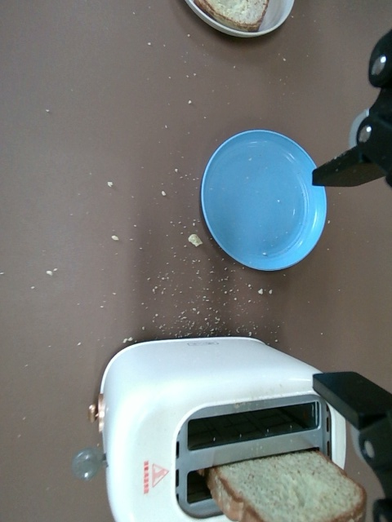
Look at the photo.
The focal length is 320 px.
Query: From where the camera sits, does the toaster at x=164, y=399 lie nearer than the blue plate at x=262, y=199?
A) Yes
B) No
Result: A) Yes
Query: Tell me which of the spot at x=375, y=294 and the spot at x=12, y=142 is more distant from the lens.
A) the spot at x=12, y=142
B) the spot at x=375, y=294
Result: B) the spot at x=375, y=294
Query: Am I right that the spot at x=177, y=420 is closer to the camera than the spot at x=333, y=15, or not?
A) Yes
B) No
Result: A) Yes
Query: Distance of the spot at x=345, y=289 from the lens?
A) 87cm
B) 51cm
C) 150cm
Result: B) 51cm
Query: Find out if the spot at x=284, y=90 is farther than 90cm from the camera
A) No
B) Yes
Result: A) No
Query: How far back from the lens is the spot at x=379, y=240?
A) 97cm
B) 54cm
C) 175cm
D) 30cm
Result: B) 54cm
